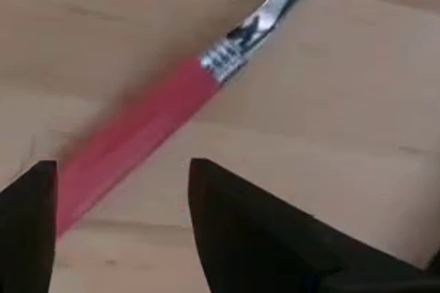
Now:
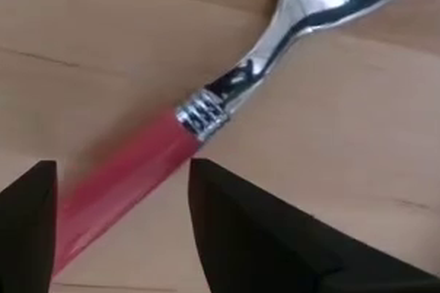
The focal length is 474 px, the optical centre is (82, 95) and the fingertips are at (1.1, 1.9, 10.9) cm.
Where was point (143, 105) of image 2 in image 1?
[169, 51]
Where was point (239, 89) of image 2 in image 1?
[256, 38]
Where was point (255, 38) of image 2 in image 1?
out of view
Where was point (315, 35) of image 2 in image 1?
out of view
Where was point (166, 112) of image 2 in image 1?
[191, 58]
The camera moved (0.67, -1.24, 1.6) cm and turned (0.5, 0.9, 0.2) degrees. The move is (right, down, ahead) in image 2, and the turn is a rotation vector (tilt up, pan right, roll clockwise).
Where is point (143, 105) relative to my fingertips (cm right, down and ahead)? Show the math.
In image 1: (169, 51)
Lens distortion: small
Corrected for the turn = (169, 51) rotated by (-0.5, -0.9, -0.2) degrees = (161, 55)
Disparity in y = 55 - 105 = -50 px
Pixels from centre = 55 - 95 = -40 px
Depth = (focal length * move down - pixels from centre * move ahead) / disparity = (474 * (-1.24) - (-40) * 1.6) / (-50) = (-587.76 - (-64)) / (-50) = -523.76 / (-50) = 10.5 cm
Right of the camera = (x - centre x) * depth / focal length = (143 - 82) * 10.5 / 474 = 1.4 cm
Down from the camera = (y - centre y) * depth / focal length = (105 - 95) * 10.5 / 474 = 0.2 cm
From the fingertips = (right, down, depth) - fingertips = (1.4, 0.2, 10.5) - (1.1, 1.9, 10.9) = (0.3, -1.7, -0.4) cm
If I closed now, would that point be between the fingertips? maybe
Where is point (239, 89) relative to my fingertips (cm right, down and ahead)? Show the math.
In image 1: (256, 38)
Lens distortion: small
Corrected for the turn = (256, 38) rotated by (-0.5, -0.9, -0.2) degrees = (247, 42)
Disparity in y = 42 - 89 = -47 px
Pixels from centre = 42 - 95 = -53 px
Depth = (focal length * move down - pixels from centre * move ahead) / disparity = (474 * (-1.24) - (-53) * 1.6) / (-47) = (-587.76 - (-84.8)) / (-47) = -502.96 / (-47) = 10.7 cm
Right of the camera = (x - centre x) * depth / focal length = (239 - 82) * 10.7 / 474 = 3.5 cm
Down from the camera = (y - centre y) * depth / focal length = (89 - 95) * 10.7 / 474 = -0.1 cm
From the fingertips = (right, down, depth) - fingertips = (3.5, -0.1, 10.7) - (1.1, 1.9, 10.9) = (2.4, -2.0, -0.2) cm
If I closed now, would that point be between the fingertips? no
